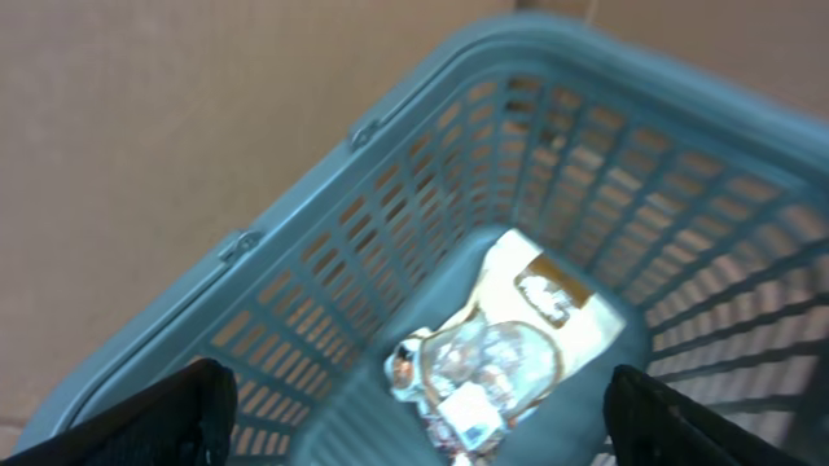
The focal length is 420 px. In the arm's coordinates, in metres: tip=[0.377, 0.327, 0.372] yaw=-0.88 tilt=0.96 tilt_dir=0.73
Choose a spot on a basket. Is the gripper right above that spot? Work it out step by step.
Basket: at (324, 221)
Going straight down, the gripper lands at: (436, 444)
Gap right in the image ≈ -0.068 m
Gap up in the image ≈ 0.125 m
Image right, in the arm's axes = (cos(yaw), sin(yaw)) = (cos(-0.88), sin(-0.88)) = (0.637, -0.771)
Image up, in the arm's axes = (-sin(yaw), cos(yaw)) = (0.771, 0.637)
Move = gap right × image right + gap up × image up = -0.068 × (0.637, -0.771) + 0.125 × (0.771, 0.637) = (0.053, 0.132) m
Goal = tip + move = (0.377, 0.327) + (0.053, 0.132) = (0.430, 0.459) m
Length of the move = √(0.053² + 0.132²) = 0.142 m
Lined up (within 0.02 m)? 0.142 ≥ 0.02, so no
